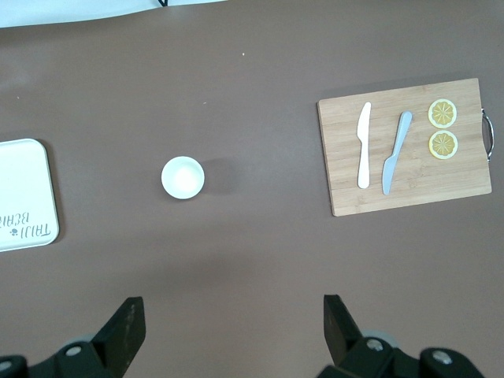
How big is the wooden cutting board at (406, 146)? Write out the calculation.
Actual span ≈ 33.0 cm
Edge pixels: (325, 158), (482, 136)
Apparent span = √((482 - 325)² + (158 - 136)²) = 159 px
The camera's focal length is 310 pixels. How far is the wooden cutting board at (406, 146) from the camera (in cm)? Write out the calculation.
Depth = focal length × actual span / apparent span = 310 × 33.0 / 159 = 64.3 cm
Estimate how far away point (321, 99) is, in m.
0.62
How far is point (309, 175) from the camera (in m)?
0.63
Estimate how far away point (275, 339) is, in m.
0.64
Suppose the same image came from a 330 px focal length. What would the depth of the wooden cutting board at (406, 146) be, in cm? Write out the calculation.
Depth = focal length × actual span / apparent span = 330 × 33.0 / 159 = 68.5 cm
